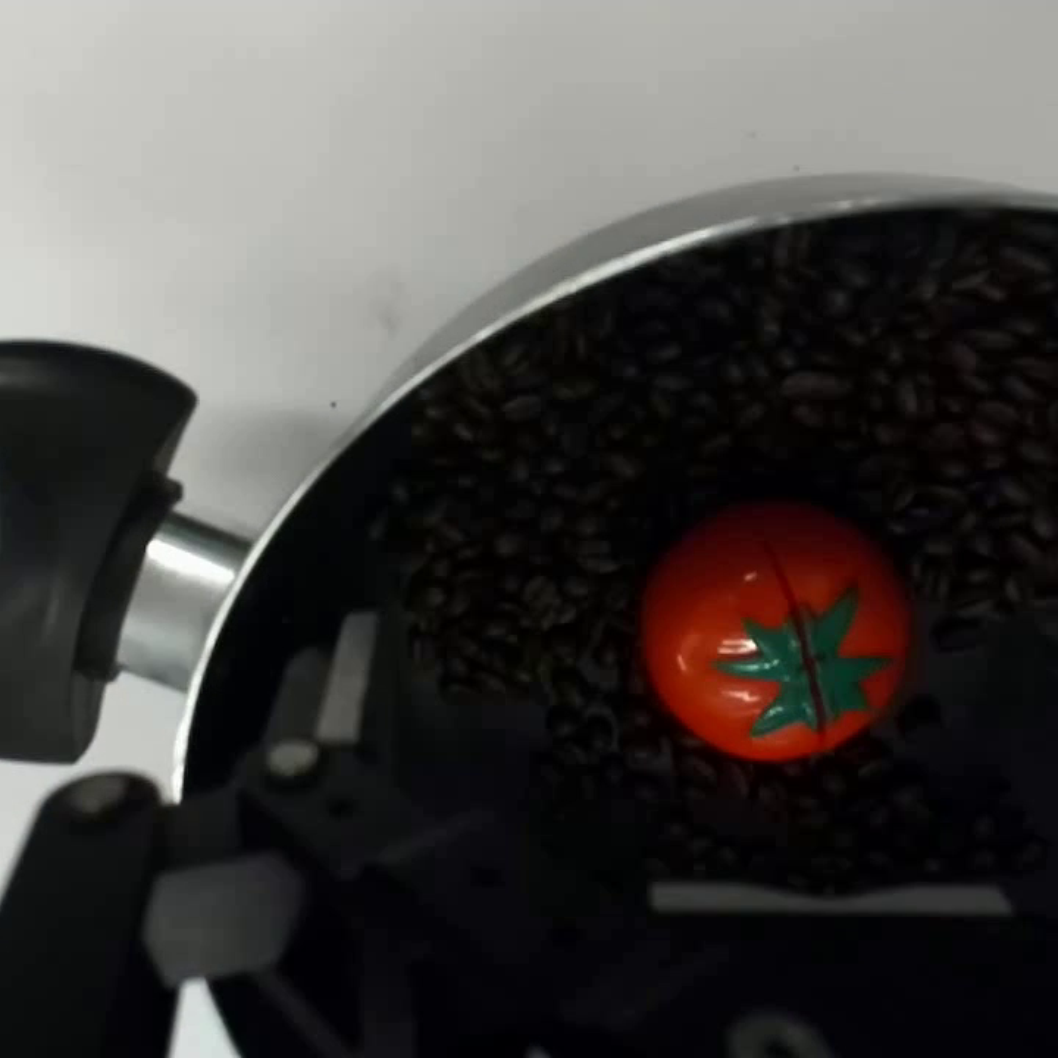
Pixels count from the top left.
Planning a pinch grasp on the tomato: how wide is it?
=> It measures about 5.8 cm.
